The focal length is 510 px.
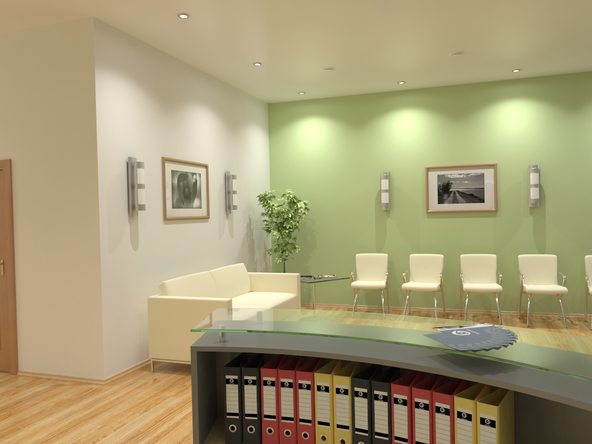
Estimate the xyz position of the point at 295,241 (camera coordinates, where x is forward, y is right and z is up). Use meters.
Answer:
(8.40, -0.01, -0.33)

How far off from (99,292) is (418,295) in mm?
4793

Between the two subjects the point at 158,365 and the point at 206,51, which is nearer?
the point at 158,365

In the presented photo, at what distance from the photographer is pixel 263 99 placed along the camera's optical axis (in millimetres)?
8159

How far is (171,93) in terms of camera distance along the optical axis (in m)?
5.80

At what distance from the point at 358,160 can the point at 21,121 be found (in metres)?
4.75

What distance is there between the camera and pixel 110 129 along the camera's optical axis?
483 centimetres

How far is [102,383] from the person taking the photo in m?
4.69

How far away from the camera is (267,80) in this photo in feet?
23.0

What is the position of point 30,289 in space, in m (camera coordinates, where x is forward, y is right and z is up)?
(4.97, -2.57, -0.66)

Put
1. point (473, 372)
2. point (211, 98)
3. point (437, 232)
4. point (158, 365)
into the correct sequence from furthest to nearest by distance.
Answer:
1. point (437, 232)
2. point (211, 98)
3. point (158, 365)
4. point (473, 372)

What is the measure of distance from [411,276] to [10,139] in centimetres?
538

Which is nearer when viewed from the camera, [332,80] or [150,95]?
[150,95]

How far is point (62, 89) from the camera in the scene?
4773 millimetres

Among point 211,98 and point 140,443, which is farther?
point 211,98

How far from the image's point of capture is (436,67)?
259 inches

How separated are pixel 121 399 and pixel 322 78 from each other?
473 cm

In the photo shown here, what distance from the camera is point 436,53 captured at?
5968 mm

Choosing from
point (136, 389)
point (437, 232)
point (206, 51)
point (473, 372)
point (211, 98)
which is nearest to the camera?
point (473, 372)

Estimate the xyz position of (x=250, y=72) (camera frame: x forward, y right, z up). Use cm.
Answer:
(660, -59, 192)

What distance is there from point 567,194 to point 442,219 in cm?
169

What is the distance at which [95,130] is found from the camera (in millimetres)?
4661

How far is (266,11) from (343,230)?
419cm
